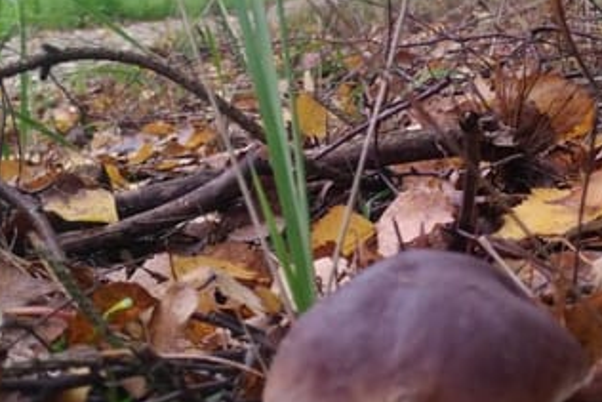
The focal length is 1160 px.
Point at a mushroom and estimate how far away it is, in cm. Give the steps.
Pixel: (423, 380)
Endpoints: (271, 364), (572, 391)
Apparent span = √((572 − 271)² + (391 − 364)²) = 302 px
Real span ≈ 7.2 cm
Distance from the camera = focal length × real span ÷ apparent span = 1160 × 7.2 ÷ 302 = 27.7 cm
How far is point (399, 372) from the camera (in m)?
0.269
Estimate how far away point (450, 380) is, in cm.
26.6
